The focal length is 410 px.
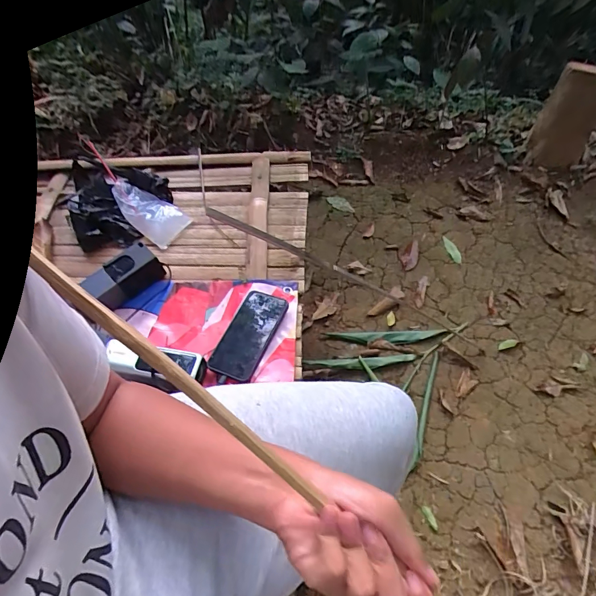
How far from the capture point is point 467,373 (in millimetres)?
1120

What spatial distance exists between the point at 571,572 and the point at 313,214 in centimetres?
120.0

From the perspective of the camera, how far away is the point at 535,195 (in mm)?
1479

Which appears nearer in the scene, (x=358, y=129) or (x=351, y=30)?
(x=358, y=129)

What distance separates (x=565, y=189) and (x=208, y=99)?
1.540 meters

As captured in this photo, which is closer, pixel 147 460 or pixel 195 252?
pixel 147 460

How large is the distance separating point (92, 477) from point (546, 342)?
1.213m

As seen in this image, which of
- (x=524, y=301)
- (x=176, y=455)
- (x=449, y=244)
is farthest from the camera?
(x=449, y=244)

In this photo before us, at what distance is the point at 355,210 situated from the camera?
5.029ft

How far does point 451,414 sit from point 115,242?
90.7 centimetres

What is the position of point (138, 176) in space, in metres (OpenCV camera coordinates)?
(-0.339, -0.258, 0.870)

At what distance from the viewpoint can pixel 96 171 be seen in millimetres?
873

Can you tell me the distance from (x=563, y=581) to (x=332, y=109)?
1894 mm

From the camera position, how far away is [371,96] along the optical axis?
6.811ft

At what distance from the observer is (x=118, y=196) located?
0.849 meters

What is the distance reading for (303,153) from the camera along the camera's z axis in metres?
0.946

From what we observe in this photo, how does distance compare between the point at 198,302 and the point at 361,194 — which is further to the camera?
the point at 361,194

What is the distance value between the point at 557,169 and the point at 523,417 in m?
1.005

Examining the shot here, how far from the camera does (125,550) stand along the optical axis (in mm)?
381

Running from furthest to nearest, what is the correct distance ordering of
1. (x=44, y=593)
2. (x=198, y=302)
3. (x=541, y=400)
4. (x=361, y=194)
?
(x=361, y=194) > (x=541, y=400) > (x=198, y=302) > (x=44, y=593)

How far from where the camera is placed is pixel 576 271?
1.309m

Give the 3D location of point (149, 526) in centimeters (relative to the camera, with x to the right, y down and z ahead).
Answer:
(-14.2, 21.9, 39.1)

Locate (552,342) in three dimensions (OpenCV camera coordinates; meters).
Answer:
(0.726, 0.126, 1.167)
